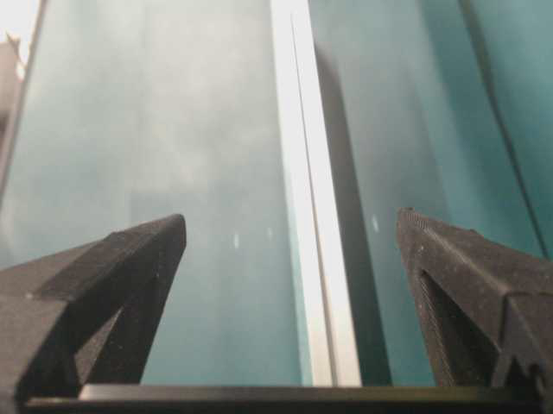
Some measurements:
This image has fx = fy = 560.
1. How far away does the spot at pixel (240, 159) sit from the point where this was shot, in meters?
About 0.508m
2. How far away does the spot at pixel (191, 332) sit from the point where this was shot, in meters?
About 0.429m
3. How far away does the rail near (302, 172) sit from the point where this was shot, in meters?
About 0.457m
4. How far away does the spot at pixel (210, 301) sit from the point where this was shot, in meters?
About 0.440m
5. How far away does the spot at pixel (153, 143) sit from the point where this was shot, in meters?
About 0.535m
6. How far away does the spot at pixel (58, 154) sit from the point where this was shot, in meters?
About 0.549m
